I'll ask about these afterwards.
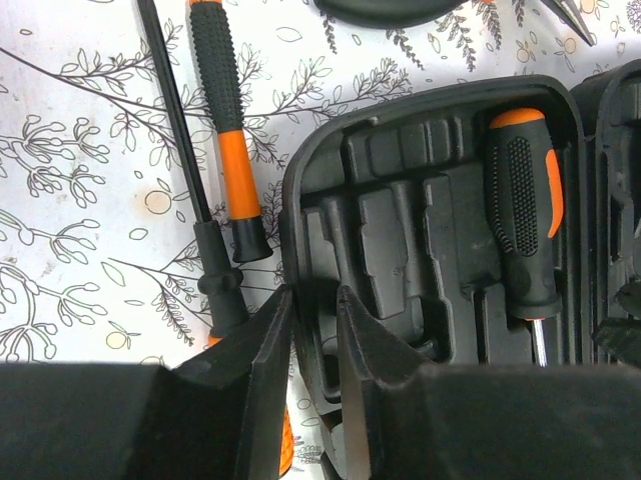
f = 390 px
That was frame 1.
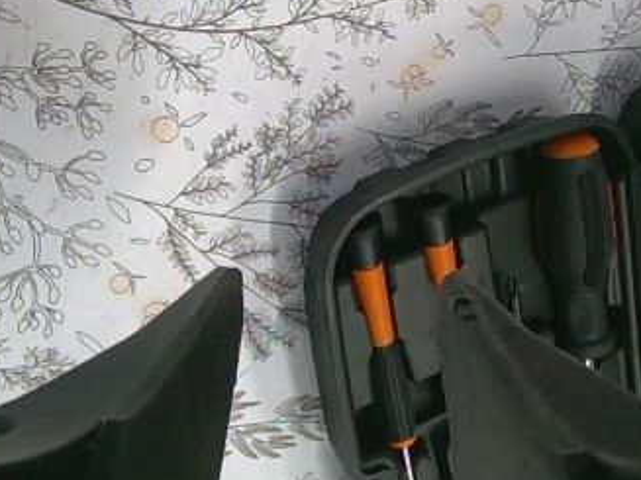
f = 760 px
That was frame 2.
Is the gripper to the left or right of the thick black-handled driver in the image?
left
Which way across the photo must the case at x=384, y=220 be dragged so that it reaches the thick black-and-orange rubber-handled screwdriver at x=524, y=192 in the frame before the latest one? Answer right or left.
right
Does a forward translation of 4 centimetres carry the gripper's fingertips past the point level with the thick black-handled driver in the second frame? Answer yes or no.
No.
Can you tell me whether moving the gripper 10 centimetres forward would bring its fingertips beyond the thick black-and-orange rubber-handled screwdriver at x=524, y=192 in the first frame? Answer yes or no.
Yes.
